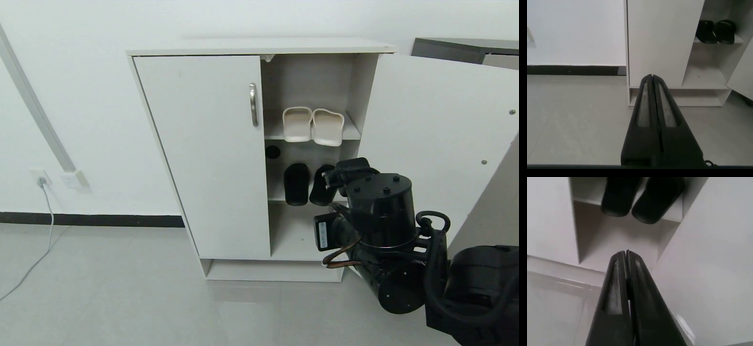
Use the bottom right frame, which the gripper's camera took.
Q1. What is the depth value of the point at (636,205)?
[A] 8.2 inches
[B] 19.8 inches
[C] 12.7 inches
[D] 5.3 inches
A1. B

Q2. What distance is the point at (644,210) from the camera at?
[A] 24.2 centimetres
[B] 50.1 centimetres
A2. B

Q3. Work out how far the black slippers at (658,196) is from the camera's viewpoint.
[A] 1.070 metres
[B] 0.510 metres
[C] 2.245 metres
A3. B

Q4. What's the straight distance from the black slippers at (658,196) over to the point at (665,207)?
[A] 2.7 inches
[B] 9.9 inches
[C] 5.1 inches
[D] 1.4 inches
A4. D

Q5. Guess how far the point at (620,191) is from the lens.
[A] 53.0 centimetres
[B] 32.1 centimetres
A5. A

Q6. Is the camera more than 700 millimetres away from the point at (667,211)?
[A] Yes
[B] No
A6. B

